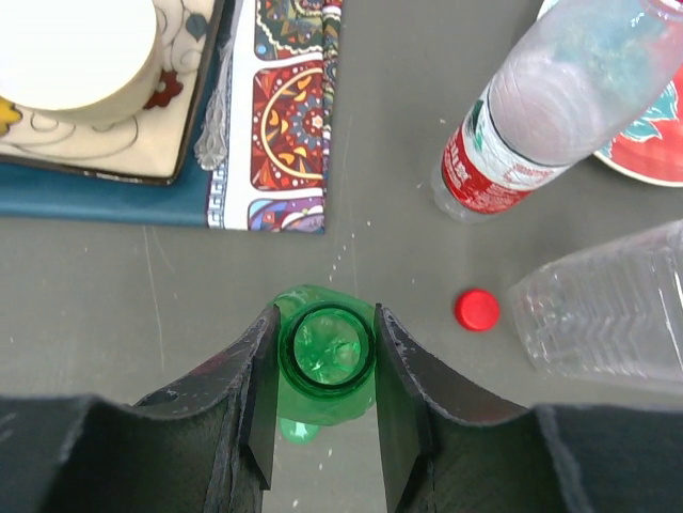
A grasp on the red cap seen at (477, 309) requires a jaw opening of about 3.4 centimetres.
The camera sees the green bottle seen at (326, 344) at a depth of 15.2 centimetres.
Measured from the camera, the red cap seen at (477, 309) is 31.2 centimetres away.
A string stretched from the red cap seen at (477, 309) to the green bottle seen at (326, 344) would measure 19.2 centimetres.
